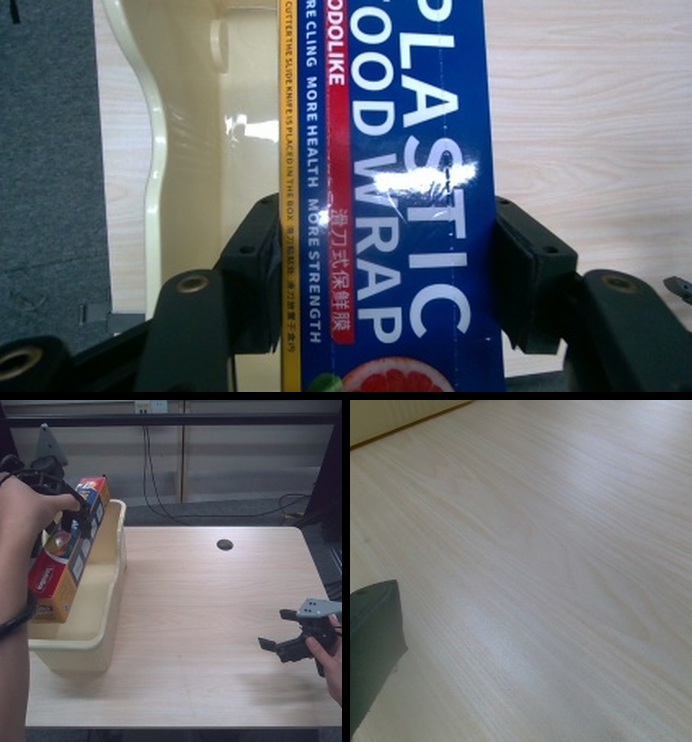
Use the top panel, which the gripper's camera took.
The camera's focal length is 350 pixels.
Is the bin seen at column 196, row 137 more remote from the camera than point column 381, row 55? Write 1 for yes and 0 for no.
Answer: 1
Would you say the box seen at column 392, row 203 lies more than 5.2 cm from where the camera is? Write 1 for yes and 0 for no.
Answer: 1
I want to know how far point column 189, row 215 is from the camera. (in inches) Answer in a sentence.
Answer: Along the camera's viewing axis, point column 189, row 215 is 11.0 in out.
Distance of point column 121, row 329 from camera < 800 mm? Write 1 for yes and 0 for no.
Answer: 1
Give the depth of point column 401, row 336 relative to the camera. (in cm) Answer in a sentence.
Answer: From the viewpoint of this photo, point column 401, row 336 is 8.4 cm away.
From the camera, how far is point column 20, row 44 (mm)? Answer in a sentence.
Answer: Looking through the camera, point column 20, row 44 is about 932 mm away.
